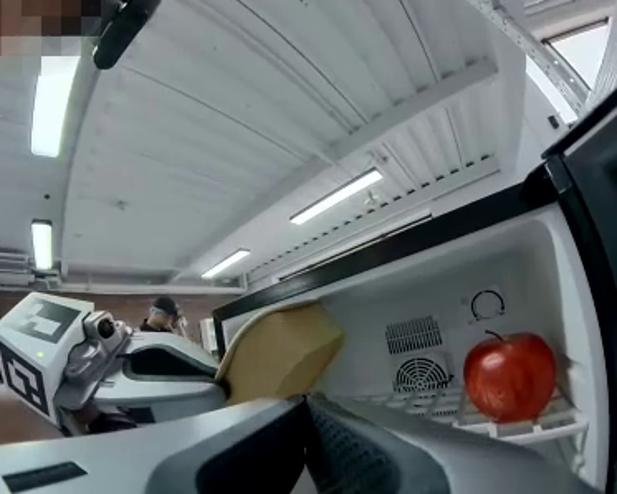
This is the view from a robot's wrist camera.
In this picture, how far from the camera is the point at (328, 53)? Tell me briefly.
It's 152 cm away.
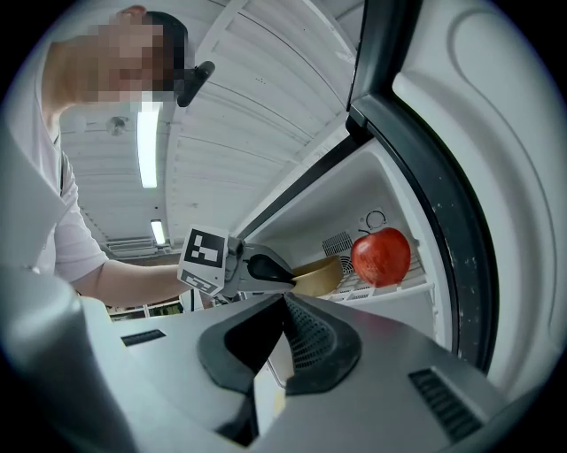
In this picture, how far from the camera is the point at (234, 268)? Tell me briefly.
It's 20 cm away.
